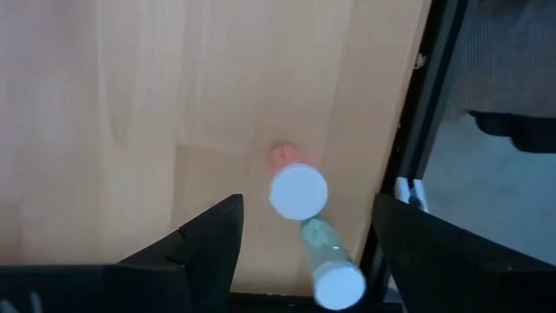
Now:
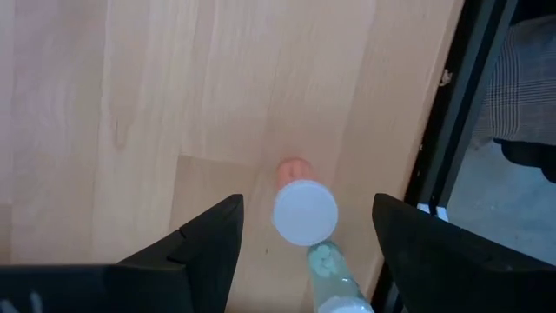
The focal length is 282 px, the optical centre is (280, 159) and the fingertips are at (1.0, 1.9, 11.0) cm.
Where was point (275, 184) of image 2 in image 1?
[268, 165]
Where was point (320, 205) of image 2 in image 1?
[311, 185]
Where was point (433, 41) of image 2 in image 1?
[408, 27]
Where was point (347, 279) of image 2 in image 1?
[337, 247]
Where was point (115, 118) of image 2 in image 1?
[113, 115]
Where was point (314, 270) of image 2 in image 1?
[308, 241]
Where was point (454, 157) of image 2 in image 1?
[427, 139]
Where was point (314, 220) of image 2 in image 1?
[307, 197]
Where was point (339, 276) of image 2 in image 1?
[330, 244]
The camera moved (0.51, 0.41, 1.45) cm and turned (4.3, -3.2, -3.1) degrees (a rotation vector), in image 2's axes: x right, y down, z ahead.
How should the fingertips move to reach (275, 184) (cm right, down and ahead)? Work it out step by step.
Same point in image 1: (268, 165)
Lens distortion: small
Without the rotation = (268, 165) rotated by (-4.3, 3.2, 3.1) degrees = (283, 186)
Disparity in x = 283 - 275 = 8 px, too small to triangulate
Depth ≈ 17.2 cm
Right of the camera = (x - centre x) * depth / focal length = (275 - 280) * 17.2 / 282 = -0.3 cm
Down from the camera = (y - centre y) * depth / focal length = (184 - 159) * 17.2 / 282 = 1.5 cm
Offset = (right, down, depth) - fingertips = (-0.3, 1.5, 17.2) - (1.0, 1.9, 11.0) = (-1.3, -0.4, 6.2) cm
Between the fingers? no
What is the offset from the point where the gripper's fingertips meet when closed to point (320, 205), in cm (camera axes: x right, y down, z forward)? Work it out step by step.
Same point in image 1: (311, 185)
Lens distortion: small
Without the rotation = (311, 185) rotated by (-4.3, 3.2, 3.1) degrees = (325, 209)
Disparity in x = 325 - 320 = 5 px, too small to triangulate
Depth ≈ 10.9 cm
Right of the camera = (x - centre x) * depth / focal length = (320 - 280) * 10.9 / 282 = 1.5 cm
Down from the camera = (y - centre y) * depth / focal length = (205 - 159) * 10.9 / 282 = 1.8 cm
Offset = (right, down, depth) - fingertips = (1.5, 1.8, 10.9) - (1.0, 1.9, 11.0) = (0.5, -0.1, -0.1) cm
Between the fingers? yes
